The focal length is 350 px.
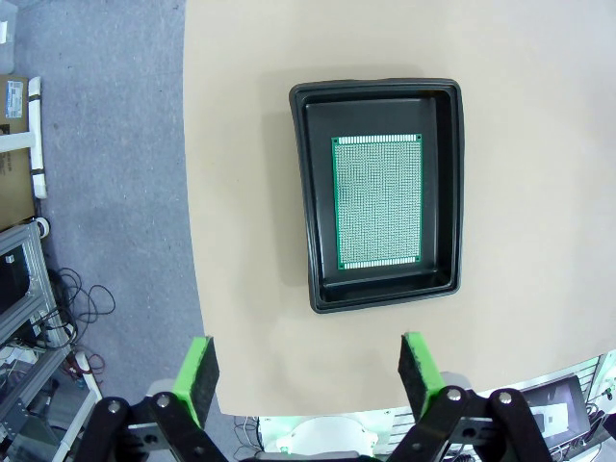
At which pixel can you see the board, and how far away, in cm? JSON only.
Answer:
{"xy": [377, 201], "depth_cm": 30.0}

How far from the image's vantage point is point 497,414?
9.1 cm

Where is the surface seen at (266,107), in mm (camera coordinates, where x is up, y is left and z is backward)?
(106, 35, -272)

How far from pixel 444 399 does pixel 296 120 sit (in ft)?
0.68

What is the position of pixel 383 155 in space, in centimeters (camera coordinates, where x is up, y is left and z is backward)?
(6.9, -6.5, -28.8)

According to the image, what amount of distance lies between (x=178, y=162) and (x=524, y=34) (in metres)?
1.09

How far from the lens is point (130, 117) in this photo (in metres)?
1.06

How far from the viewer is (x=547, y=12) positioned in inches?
9.74

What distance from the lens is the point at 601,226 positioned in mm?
327

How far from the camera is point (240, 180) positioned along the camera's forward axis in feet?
0.95

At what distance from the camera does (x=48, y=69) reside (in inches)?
38.05

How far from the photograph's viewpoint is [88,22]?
92.7 cm

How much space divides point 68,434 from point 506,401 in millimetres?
1748

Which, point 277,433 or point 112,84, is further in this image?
point 112,84

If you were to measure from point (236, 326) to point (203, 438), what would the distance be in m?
0.25

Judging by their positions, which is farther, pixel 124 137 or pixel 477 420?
pixel 124 137

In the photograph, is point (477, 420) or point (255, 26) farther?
point (255, 26)

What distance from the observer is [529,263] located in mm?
333
